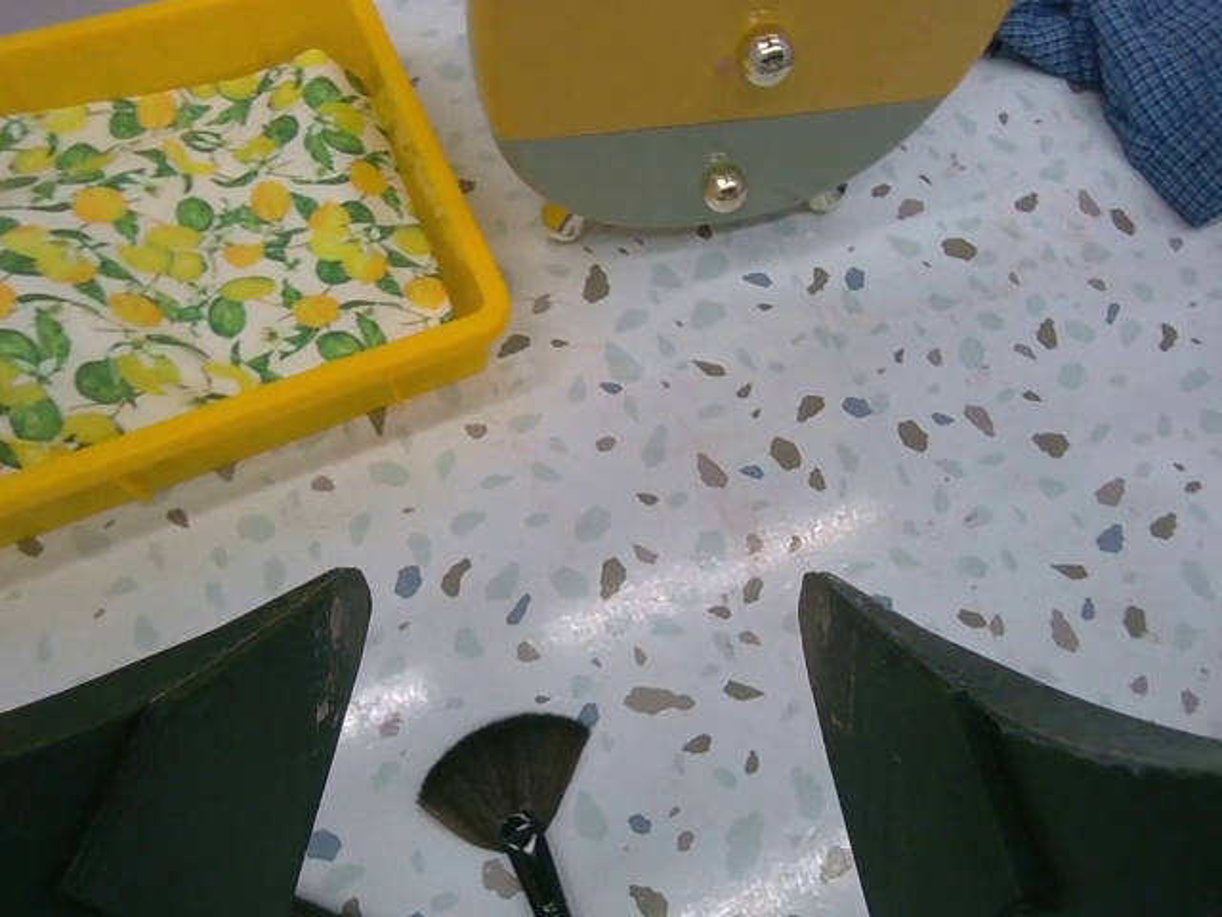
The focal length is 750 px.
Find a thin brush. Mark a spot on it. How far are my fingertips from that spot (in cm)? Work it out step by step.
Where the fingertips would meet: pixel (581, 587), depth: about 14.8 cm
Thin brush: pixel (499, 784), depth: about 31.1 cm
Ahead = object depth - fingertip depth = 31.1 - 14.8 = 16.3 cm
Right of the fingertips: about -4.4 cm
Down from the fingertips: about 11.0 cm
Straight-line distance = sqrt(ahead^2 + right^2 + down^2) = sqrt(16.3^2 + (-4.4)^2 + 11.0^2) = 20.2 cm
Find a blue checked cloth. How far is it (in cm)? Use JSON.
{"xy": [1142, 52], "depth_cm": 44.9}
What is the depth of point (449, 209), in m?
0.35
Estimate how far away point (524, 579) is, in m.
0.35
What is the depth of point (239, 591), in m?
0.34
